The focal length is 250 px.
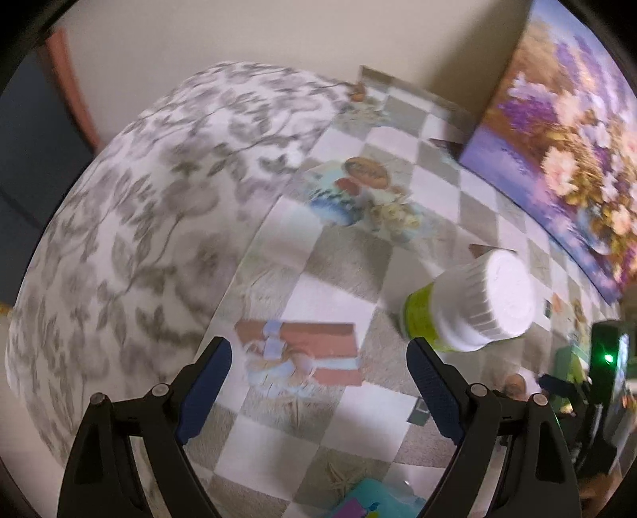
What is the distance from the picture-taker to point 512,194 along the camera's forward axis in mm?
267

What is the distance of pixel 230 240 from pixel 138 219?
11.1cm

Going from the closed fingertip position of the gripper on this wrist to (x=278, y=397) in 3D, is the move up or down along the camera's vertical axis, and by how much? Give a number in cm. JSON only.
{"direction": "down", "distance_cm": 5.8}

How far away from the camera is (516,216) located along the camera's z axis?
26.5 centimetres

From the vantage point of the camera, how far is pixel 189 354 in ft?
0.544

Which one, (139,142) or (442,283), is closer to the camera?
(442,283)

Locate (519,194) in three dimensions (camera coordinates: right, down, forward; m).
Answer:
(0.305, -0.119, 0.260)

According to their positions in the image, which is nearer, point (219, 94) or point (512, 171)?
point (512, 171)

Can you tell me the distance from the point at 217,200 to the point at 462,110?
0.339 meters

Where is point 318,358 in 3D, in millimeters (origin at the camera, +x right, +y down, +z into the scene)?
(1, 65, 179)

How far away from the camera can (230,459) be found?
14.2 centimetres

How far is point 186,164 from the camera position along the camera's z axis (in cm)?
22.5

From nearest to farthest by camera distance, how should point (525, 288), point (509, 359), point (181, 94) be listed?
point (525, 288) → point (509, 359) → point (181, 94)

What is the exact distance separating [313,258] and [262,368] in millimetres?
98

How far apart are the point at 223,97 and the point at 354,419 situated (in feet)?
1.404

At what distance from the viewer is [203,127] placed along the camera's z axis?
248 mm

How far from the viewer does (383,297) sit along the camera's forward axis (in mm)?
201

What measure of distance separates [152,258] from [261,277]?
107 mm

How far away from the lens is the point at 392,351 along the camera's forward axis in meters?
0.187

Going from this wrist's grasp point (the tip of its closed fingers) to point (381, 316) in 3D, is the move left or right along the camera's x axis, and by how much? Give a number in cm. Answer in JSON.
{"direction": "right", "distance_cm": 5.3}

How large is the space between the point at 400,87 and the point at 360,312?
0.321 meters

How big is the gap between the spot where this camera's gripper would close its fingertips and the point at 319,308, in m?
0.062

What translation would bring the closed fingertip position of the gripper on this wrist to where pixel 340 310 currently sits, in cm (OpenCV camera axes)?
(1.9, -0.5, 6.3)

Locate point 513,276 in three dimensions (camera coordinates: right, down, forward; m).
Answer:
(0.110, 0.002, 0.105)

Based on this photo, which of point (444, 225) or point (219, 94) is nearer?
point (444, 225)

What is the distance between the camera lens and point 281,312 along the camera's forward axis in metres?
0.187

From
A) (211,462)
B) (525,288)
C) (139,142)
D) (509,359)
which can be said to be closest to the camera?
(525,288)
